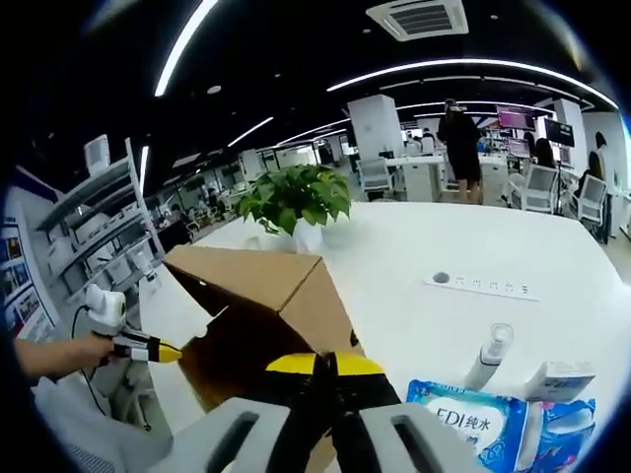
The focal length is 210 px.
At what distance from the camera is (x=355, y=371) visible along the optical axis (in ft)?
0.273

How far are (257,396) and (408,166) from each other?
3.212 metres

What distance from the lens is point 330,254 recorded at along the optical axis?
0.665 metres

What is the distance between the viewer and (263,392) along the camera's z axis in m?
0.063

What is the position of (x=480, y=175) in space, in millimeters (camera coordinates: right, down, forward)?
(1972, -978, 1943)

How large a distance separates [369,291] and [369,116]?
5.585 m

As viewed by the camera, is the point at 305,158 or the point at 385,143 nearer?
the point at 385,143

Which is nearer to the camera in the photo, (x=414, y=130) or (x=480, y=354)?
(x=480, y=354)

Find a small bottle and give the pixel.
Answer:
(490, 355)

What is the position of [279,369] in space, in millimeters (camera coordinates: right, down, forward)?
(-20, 53, 84)

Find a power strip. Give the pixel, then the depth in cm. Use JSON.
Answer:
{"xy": [480, 286], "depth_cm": 35.3}

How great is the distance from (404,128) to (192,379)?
23.072ft

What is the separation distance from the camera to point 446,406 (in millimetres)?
163

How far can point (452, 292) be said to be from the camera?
37.2 centimetres

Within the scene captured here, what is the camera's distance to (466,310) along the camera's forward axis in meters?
0.317

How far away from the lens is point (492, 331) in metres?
0.253

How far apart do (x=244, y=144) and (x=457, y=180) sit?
5814 mm

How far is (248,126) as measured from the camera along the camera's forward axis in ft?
15.035

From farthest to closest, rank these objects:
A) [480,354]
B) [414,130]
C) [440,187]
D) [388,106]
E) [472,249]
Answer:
[414,130], [388,106], [440,187], [472,249], [480,354]

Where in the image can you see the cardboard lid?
(258, 279)
